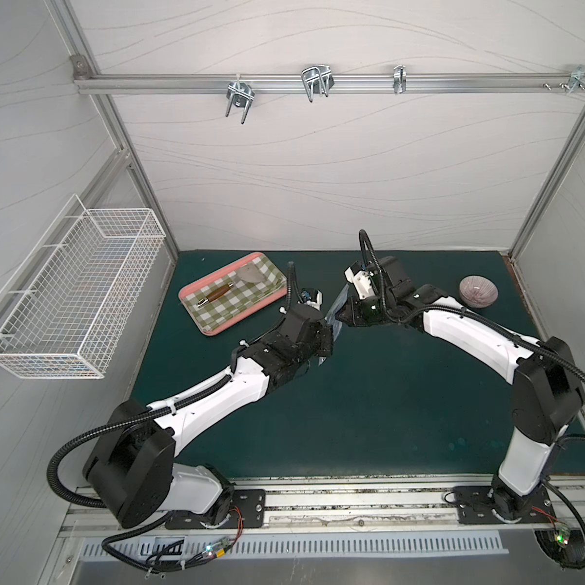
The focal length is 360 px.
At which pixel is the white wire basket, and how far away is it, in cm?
(95, 264), 77.0 cm
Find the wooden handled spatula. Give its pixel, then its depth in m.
(249, 272), 1.157 m
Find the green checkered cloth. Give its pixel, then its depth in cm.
(242, 288), 113.2 cm
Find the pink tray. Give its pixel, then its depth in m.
(215, 302), 1.092 m
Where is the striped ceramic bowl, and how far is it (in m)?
(477, 291), 1.116 m
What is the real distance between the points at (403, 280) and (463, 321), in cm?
15.2
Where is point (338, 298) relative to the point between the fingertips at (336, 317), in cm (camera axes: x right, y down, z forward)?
0.6, -4.5, 1.6
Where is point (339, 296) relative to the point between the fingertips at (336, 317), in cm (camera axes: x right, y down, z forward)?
0.9, -4.9, 1.4
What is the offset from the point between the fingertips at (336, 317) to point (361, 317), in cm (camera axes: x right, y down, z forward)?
5.5, -0.8, -9.4
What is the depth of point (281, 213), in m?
1.130
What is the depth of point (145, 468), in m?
0.413
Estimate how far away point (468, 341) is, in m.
0.562
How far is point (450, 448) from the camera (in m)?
0.835
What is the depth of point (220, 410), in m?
0.507
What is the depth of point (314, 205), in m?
1.123
